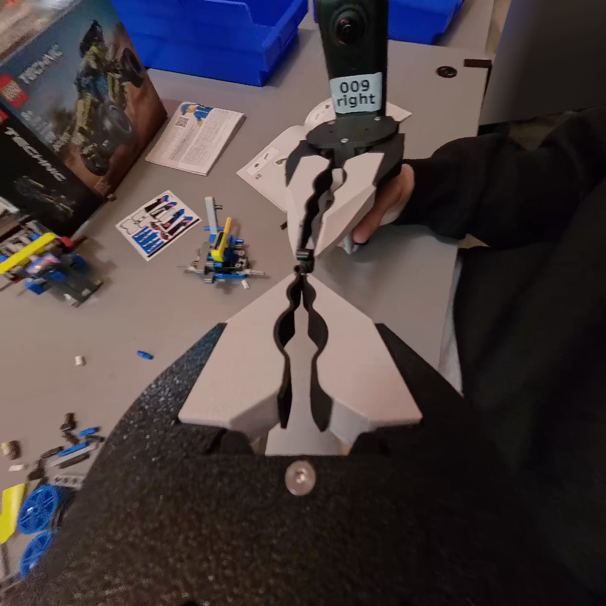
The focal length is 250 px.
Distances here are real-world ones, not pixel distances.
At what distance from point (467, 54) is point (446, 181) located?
38.7 centimetres

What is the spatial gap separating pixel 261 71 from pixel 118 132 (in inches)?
9.65

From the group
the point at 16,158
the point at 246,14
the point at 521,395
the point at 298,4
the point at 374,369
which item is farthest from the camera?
the point at 298,4

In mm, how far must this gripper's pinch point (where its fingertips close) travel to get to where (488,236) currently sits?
260

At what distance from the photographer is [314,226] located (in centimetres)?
20.2

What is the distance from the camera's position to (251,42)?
377 millimetres

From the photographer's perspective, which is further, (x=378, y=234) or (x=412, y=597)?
(x=378, y=234)

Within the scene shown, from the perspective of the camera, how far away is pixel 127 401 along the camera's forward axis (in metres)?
0.250

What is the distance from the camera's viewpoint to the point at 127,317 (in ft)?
0.933

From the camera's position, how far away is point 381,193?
0.703 feet

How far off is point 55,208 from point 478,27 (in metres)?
0.817

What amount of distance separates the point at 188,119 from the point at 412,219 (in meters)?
0.372

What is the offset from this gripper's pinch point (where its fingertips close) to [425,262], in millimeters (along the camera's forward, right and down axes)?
(143, 142, -32)

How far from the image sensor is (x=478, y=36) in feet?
1.650

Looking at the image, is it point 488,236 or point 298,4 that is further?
point 298,4

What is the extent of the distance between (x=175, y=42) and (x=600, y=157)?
1.958 ft

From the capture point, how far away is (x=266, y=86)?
0.436 metres

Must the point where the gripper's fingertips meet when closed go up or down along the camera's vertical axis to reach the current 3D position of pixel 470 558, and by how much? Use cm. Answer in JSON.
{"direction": "down", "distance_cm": 5.5}

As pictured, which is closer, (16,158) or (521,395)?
(521,395)

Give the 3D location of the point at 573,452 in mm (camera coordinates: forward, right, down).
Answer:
(186, 197, 109)

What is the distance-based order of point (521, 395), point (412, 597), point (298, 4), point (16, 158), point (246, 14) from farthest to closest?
1. point (298, 4)
2. point (246, 14)
3. point (16, 158)
4. point (521, 395)
5. point (412, 597)

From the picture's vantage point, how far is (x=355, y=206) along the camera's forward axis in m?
0.163

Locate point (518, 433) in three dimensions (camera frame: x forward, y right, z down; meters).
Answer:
(0.217, 0.184, 0.112)

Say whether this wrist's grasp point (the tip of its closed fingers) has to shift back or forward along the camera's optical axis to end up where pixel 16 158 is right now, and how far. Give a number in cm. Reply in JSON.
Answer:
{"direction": "forward", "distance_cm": 10.0}

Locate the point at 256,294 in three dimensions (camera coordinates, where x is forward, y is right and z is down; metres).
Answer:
(0.289, -0.053, -0.009)

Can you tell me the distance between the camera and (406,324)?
26.9cm

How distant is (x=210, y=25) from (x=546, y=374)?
0.599 meters
